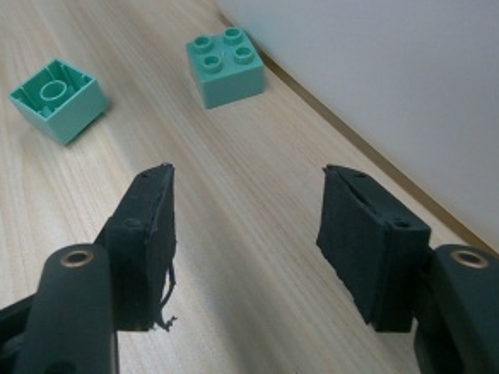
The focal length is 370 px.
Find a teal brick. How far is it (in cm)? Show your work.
Location: (226, 62)
Opposite edges: (217, 34), (237, 100)
Size in pixels = sqrt((237 - 217)**2 + (100 - 34)**2) = 69 px
Real size ~ 3.6 cm
Distance from the camera = focal length * real size / size in pixels = 370 * 3.6 / 69 = 19.3 cm
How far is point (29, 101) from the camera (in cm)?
18.4
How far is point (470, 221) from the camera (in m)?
0.129
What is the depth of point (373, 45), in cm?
12.4
